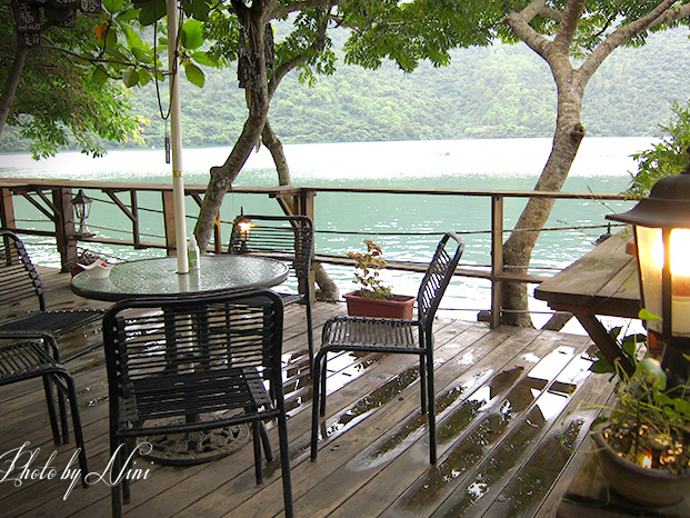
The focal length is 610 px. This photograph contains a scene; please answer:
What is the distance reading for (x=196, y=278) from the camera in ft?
7.73

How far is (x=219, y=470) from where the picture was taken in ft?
6.98

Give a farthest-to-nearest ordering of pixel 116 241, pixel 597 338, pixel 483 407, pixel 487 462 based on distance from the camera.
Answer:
pixel 116 241 → pixel 483 407 → pixel 487 462 → pixel 597 338

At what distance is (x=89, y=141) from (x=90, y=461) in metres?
8.97

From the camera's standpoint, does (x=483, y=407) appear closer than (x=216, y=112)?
Yes

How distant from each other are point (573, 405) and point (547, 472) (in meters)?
0.60

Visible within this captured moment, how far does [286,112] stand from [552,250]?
37.8ft

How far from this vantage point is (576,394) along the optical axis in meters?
2.70

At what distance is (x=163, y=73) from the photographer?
2.84 metres

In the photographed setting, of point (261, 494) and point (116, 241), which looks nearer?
point (261, 494)

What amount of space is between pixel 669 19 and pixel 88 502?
6566 mm

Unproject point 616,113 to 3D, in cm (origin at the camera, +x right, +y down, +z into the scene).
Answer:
(823, -440, 1851)

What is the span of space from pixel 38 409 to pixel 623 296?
7.94 ft

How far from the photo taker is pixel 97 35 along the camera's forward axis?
3756 millimetres

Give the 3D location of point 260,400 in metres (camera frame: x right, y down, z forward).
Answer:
(-0.24, 0.40, 1.73)

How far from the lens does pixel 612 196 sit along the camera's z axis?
3152mm

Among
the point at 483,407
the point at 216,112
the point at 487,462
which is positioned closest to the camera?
the point at 487,462

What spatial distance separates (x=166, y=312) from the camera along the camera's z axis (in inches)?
63.2

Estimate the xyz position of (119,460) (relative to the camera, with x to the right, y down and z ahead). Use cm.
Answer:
(-63, 56, 171)

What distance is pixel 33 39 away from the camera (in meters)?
3.82

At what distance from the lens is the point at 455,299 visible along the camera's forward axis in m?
15.9

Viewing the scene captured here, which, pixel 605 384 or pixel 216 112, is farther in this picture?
pixel 216 112

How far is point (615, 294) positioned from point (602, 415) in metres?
0.66
